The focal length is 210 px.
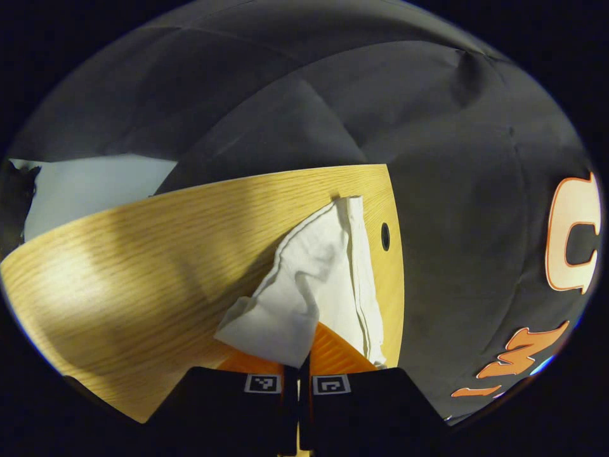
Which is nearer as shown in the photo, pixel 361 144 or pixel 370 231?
pixel 370 231

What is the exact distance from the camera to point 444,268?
1.466 ft

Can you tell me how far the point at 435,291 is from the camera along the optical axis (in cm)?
47.8

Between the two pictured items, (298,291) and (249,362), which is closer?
(249,362)

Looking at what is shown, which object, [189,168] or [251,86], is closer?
[251,86]

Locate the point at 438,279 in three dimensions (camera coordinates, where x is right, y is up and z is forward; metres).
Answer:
(0.379, -0.160, 0.467)

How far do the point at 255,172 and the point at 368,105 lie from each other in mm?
334

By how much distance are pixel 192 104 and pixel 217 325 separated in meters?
0.423

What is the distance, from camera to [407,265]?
1.755 feet

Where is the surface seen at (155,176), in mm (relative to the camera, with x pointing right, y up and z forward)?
(-502, 207, 532)

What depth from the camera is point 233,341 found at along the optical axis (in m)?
0.087

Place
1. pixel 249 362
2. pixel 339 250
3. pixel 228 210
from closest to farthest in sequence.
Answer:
1. pixel 249 362
2. pixel 228 210
3. pixel 339 250

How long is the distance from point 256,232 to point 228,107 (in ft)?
1.215

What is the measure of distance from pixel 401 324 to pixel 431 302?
152mm

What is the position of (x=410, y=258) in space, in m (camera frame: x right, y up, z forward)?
(0.306, -0.094, 0.520)

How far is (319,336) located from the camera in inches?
3.96

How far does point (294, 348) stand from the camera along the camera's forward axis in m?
0.088

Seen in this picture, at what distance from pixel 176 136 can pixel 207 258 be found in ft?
1.597

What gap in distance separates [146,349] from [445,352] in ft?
2.811

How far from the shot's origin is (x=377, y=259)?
13.06 inches

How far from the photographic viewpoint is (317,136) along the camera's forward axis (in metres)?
0.408

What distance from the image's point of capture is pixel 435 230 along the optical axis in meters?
0.445

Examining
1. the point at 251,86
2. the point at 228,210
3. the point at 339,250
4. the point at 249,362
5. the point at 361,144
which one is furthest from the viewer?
the point at 361,144
